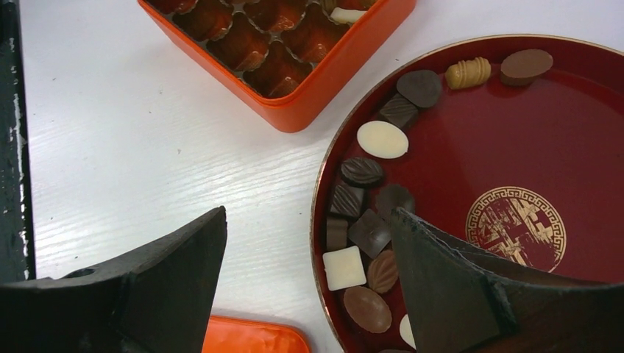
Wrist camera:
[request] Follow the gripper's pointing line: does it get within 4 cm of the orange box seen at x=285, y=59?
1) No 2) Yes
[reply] 2
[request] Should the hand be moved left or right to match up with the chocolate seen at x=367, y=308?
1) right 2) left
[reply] 1
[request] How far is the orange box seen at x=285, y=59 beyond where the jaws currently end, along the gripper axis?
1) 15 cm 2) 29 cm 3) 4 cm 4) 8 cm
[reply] 1
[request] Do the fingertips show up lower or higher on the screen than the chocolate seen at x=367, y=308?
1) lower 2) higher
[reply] 2
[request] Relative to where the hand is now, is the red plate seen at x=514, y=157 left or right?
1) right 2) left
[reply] 1
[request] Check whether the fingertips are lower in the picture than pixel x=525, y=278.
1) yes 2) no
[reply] 2
